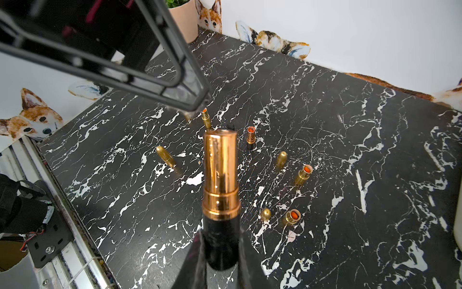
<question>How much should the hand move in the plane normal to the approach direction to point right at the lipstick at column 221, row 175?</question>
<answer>I'd say 0.1 inches left and 1.8 inches up.</answer>
